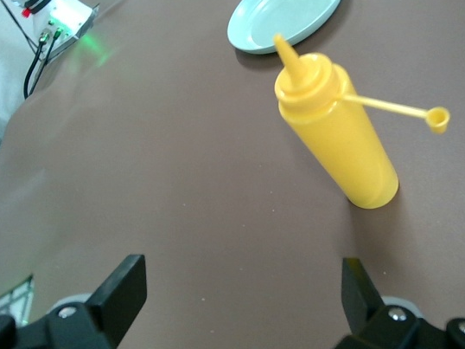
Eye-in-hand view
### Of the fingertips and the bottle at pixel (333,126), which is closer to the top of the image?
the bottle at pixel (333,126)

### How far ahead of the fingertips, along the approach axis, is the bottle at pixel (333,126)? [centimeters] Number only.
4.4

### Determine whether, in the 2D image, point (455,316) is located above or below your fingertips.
below

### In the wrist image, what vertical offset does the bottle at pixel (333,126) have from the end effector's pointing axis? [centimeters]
up 6.5

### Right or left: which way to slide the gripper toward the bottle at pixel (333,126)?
right

